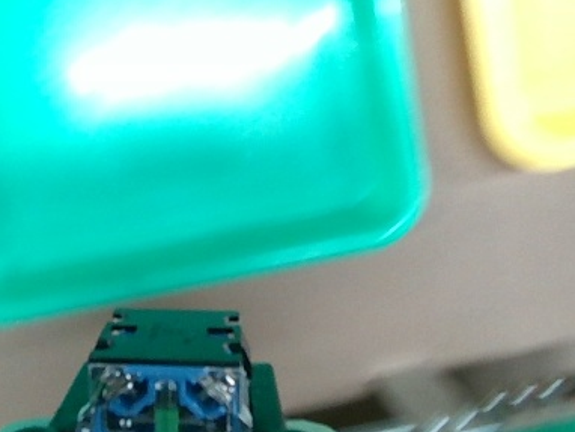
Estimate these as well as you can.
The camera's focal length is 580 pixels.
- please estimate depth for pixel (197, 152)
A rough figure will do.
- 31 cm
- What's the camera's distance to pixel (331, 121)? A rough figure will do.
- 32 cm
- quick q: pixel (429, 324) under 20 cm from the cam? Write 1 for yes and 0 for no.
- 0
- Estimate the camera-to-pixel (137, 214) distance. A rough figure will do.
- 31 cm
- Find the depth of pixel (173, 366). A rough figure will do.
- 12 cm
